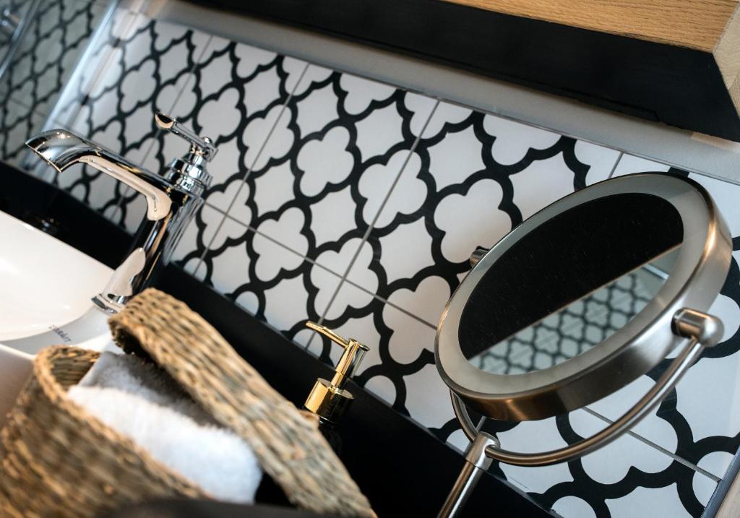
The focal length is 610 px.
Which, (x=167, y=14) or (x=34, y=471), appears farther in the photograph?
(x=167, y=14)

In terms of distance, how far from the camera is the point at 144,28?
48.8 inches

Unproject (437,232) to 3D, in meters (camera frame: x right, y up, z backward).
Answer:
(0.09, 0.03, -0.78)

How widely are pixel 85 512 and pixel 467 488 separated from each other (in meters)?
0.29

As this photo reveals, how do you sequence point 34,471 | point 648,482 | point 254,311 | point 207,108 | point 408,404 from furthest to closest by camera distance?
1. point 207,108
2. point 254,311
3. point 408,404
4. point 648,482
5. point 34,471

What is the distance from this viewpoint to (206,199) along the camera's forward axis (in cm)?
103

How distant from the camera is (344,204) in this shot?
2.85ft

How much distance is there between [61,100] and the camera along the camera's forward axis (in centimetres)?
127

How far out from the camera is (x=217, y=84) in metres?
1.09

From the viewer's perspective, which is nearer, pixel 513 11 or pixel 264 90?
pixel 513 11

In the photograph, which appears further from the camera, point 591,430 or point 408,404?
point 408,404

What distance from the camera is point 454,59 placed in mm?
807

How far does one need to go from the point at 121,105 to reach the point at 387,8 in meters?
0.67

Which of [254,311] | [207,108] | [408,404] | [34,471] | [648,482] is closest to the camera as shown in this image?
[34,471]

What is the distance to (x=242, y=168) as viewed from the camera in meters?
1.00

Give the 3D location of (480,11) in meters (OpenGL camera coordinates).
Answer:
(0.11, 0.25, -0.62)

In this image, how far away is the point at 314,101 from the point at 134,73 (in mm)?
470

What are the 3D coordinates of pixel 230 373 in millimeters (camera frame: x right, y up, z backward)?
(-71, -59, -314)

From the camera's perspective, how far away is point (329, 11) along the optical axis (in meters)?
0.88

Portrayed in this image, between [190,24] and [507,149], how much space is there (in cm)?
73

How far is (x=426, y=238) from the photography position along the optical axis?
78 cm

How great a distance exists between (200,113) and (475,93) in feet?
1.72

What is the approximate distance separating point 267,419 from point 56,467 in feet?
0.35
